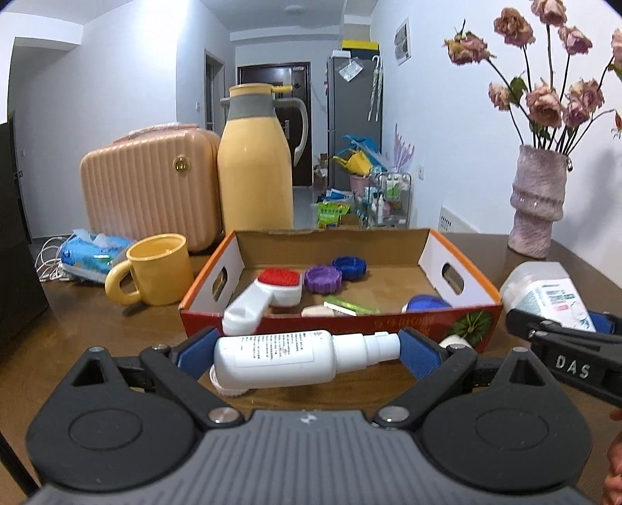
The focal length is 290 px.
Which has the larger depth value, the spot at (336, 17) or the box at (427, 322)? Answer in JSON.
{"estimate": "spot at (336, 17)"}
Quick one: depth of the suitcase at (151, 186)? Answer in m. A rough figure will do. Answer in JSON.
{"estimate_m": 0.5}
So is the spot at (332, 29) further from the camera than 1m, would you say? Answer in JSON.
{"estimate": true}
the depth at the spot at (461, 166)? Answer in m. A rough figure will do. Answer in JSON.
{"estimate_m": 1.2}
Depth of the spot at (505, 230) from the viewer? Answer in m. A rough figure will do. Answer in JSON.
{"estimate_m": 0.9}
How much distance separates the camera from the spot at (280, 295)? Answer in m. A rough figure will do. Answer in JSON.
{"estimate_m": 0.3}
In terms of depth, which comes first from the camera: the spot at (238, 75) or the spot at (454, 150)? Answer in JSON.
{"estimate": "spot at (454, 150)"}
